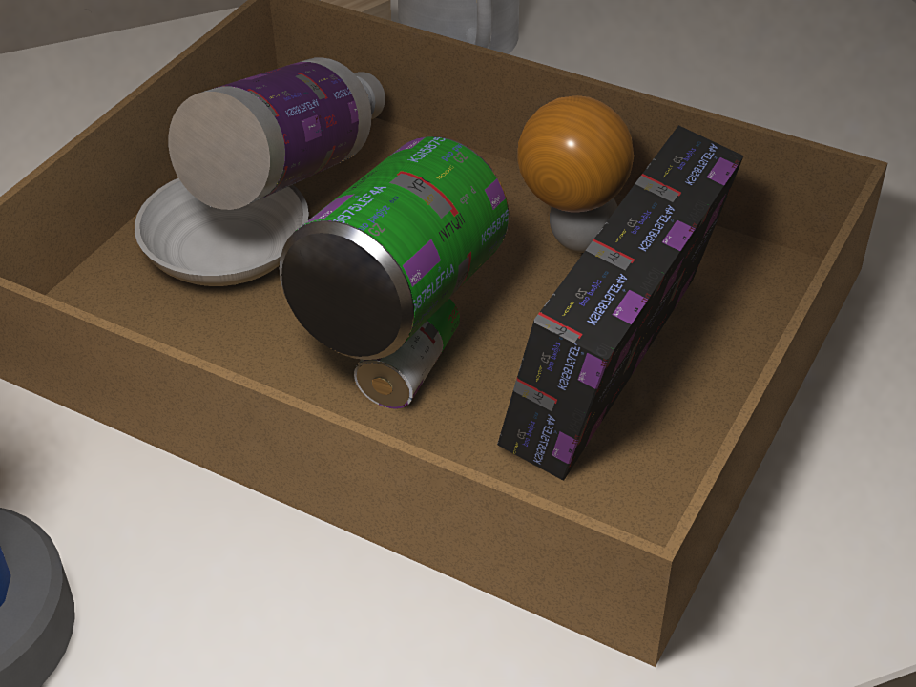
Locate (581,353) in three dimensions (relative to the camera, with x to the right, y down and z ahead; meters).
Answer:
(0.055, 0.004, 0.618)

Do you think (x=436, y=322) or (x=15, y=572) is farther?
(x=436, y=322)

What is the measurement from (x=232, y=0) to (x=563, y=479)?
0.783 m

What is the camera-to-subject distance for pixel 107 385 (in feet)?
2.264

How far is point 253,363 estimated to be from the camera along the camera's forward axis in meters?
0.744

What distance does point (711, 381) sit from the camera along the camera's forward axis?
2.397 ft

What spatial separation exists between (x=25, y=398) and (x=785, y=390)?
0.389 m

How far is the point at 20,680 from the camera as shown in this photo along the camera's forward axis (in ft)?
1.927

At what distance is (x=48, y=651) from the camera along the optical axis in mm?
597

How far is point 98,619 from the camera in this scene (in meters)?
0.630

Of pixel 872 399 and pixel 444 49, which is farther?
pixel 444 49

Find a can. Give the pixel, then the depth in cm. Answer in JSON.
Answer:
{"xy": [394, 247], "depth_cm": 64.2}

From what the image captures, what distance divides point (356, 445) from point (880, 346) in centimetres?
30.7

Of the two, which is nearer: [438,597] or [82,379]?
[438,597]

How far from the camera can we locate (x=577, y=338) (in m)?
0.618

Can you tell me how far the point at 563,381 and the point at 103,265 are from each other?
30.7cm

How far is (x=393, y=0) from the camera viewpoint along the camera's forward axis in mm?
1017

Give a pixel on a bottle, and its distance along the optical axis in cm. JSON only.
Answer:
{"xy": [271, 130], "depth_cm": 71.6}

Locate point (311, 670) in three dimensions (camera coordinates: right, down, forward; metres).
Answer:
(-0.064, 0.142, 0.610)
